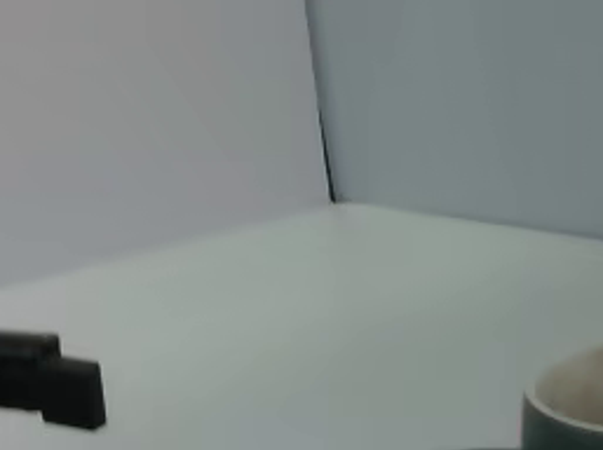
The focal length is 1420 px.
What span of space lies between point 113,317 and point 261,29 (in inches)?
11.73

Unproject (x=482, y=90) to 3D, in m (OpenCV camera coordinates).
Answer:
(0.116, -0.087, 0.911)

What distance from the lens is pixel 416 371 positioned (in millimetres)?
651

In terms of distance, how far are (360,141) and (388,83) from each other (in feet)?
0.213

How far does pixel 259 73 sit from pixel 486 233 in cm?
23.3

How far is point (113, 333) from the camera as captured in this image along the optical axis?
803mm

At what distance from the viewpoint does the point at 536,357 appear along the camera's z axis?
0.644 meters

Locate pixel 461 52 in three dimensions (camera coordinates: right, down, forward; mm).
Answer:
(103, -112, 920)

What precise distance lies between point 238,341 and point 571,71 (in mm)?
259

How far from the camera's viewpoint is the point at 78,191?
99.2cm

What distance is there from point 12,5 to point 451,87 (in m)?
0.289

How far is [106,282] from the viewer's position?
0.940 m

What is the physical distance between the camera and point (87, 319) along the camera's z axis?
0.844 m

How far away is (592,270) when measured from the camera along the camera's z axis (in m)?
0.784

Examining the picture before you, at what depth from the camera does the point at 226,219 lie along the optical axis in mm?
1055

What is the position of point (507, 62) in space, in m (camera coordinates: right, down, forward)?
(0.128, -0.101, 0.882)

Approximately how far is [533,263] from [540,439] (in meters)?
0.516

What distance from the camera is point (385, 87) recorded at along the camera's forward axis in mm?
1004
